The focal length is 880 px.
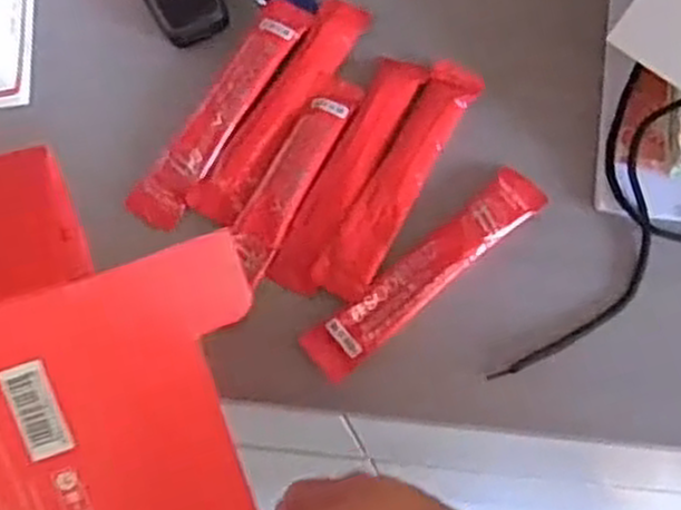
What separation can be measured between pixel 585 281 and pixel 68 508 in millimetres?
275

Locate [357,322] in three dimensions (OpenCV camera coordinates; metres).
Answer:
(0.009, 0.033, 0.449)

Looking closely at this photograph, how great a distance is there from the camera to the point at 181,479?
286 mm

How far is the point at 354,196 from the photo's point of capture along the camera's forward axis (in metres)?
0.47

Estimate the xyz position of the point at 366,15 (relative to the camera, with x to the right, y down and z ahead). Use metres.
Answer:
(0.015, -0.141, 0.509)

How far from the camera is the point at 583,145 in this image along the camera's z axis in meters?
0.48

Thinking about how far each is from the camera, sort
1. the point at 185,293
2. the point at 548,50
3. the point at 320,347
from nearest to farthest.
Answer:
1. the point at 185,293
2. the point at 320,347
3. the point at 548,50

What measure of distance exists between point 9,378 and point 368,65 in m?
0.29

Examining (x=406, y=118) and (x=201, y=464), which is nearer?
(x=201, y=464)

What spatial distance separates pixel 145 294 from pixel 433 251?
21.2 cm

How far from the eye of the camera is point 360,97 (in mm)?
486

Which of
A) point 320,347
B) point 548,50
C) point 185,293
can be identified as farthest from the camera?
point 548,50

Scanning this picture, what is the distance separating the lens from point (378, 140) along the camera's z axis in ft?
1.57

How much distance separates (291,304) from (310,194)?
0.06m

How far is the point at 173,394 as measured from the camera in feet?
0.92

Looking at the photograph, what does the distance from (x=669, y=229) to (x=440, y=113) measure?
13.8cm

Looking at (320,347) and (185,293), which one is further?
(320,347)

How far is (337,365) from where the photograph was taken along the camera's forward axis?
17.54 inches

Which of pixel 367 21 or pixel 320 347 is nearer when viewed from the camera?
pixel 320 347

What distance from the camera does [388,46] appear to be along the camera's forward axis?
51.3cm

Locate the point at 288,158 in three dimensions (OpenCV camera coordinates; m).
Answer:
(-0.028, -0.053, 0.481)

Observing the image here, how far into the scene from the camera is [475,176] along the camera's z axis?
47.5 cm

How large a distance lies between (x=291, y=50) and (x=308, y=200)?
92 millimetres
